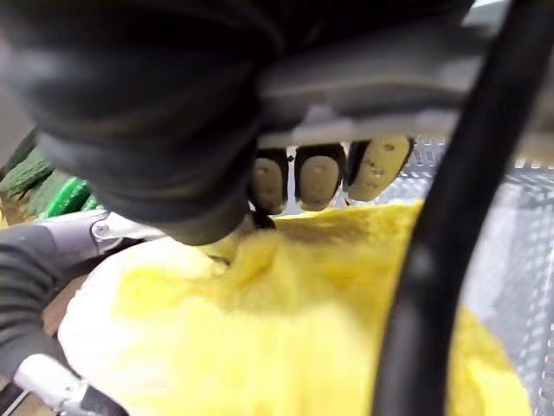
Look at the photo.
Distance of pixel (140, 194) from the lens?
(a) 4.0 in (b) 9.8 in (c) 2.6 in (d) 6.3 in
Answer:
c
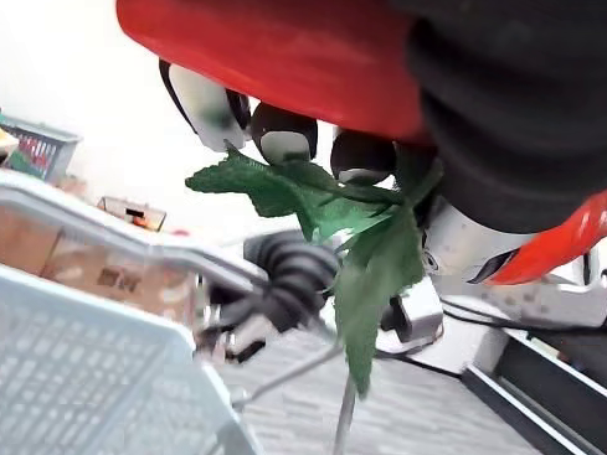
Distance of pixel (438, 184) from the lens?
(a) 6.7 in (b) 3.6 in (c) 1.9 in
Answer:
b
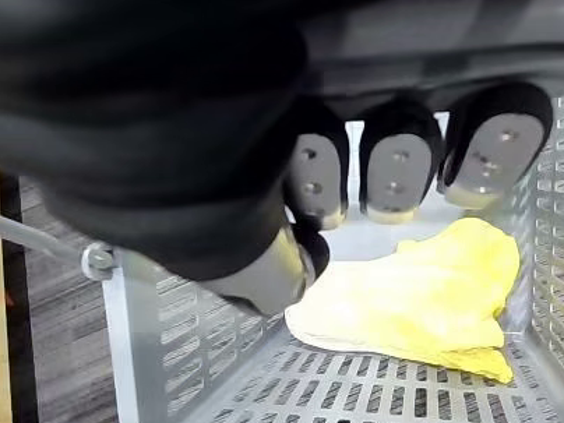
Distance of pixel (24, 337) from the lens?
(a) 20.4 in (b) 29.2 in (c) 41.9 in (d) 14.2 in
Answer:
b
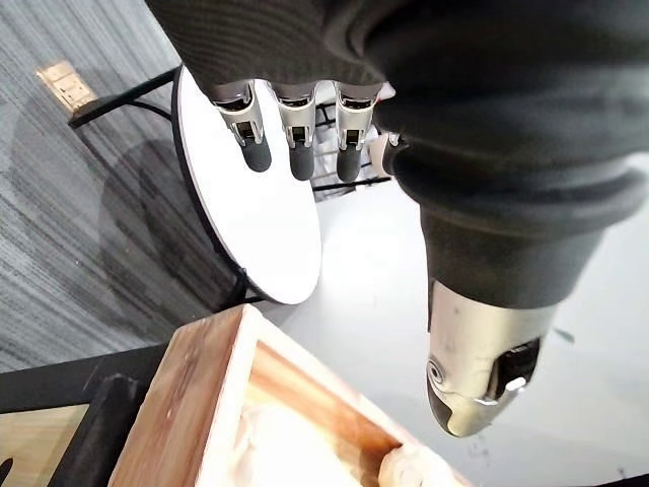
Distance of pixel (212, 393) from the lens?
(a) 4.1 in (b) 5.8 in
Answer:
b
